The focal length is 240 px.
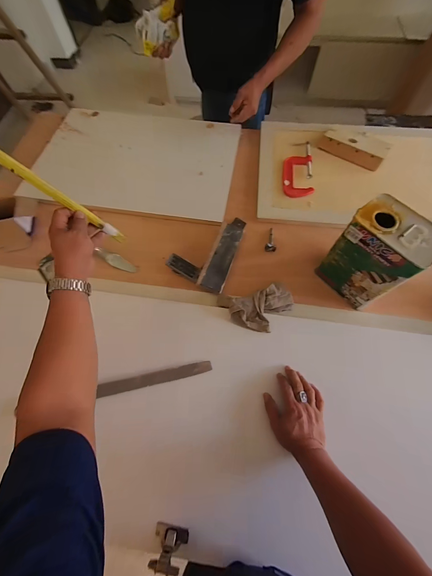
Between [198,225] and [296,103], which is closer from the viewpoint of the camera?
[198,225]

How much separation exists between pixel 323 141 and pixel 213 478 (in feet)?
3.369

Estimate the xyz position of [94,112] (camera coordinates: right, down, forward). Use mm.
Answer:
(-475, -684, 943)

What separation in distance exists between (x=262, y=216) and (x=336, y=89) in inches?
84.15

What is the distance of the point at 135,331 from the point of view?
0.521m

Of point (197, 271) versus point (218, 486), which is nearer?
point (218, 486)

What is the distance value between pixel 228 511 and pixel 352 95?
2.789 meters

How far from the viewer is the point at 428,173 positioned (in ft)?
2.520

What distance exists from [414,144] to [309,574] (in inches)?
43.62

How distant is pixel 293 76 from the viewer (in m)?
2.099

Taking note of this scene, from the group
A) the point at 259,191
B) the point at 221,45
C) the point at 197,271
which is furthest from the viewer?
the point at 221,45

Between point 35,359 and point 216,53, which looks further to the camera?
point 216,53

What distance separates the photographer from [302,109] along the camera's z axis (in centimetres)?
224.9

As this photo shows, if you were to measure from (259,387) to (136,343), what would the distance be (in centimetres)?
29.3

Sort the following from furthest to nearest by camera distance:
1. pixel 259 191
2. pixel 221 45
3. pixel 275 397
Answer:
1. pixel 221 45
2. pixel 259 191
3. pixel 275 397

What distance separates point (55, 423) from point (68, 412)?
16 mm

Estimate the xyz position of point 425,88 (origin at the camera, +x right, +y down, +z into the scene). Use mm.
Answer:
(1397, -1328, 1617)

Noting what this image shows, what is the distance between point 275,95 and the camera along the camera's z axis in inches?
87.87

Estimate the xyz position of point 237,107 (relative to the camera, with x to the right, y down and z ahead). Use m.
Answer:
(0.070, -0.600, 0.805)

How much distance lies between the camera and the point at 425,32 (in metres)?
1.641

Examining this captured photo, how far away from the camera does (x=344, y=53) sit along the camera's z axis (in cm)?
187.6

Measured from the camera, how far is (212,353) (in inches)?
22.96

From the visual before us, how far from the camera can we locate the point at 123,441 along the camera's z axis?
1.528ft
